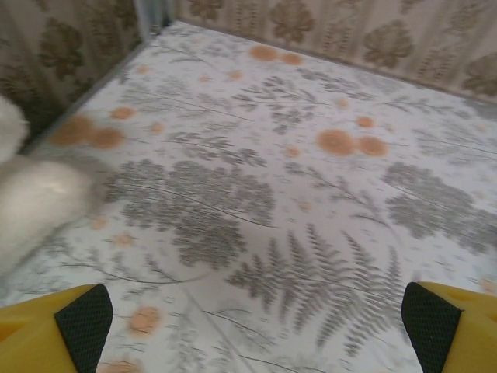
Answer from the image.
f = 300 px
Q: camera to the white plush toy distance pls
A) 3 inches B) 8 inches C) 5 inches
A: B
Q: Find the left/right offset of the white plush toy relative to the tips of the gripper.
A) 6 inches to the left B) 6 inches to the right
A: A
